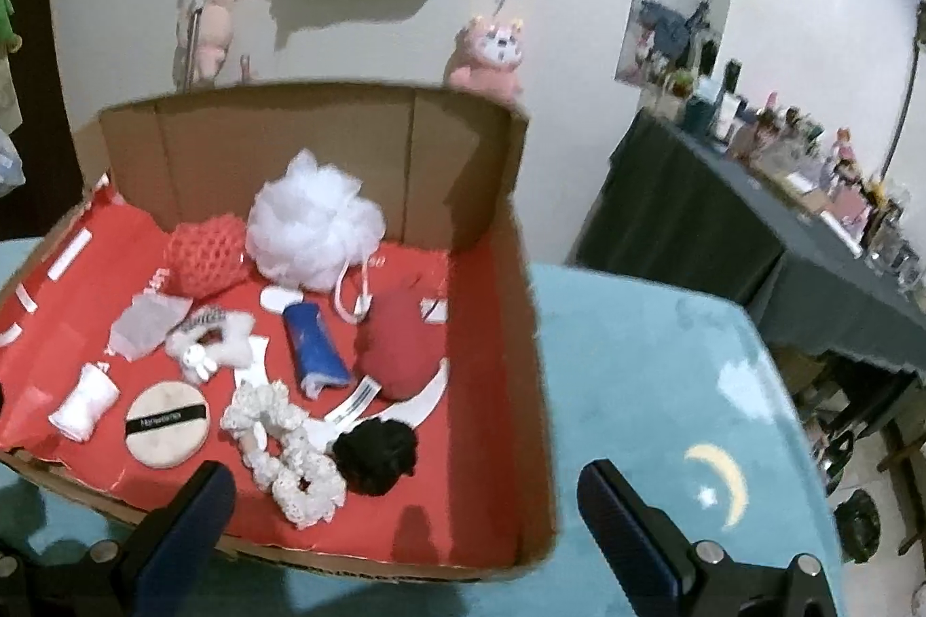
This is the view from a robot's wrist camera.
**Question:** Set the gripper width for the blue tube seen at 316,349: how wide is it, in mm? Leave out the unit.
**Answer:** 26

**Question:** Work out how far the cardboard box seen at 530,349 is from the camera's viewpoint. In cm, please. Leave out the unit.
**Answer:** 18.8

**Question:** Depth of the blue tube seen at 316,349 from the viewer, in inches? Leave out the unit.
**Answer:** 9.6

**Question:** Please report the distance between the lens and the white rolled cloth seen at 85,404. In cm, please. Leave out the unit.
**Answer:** 19.8

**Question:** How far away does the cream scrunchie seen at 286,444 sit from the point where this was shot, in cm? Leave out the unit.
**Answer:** 20.2

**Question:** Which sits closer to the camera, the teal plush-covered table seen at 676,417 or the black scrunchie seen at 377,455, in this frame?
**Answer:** black scrunchie

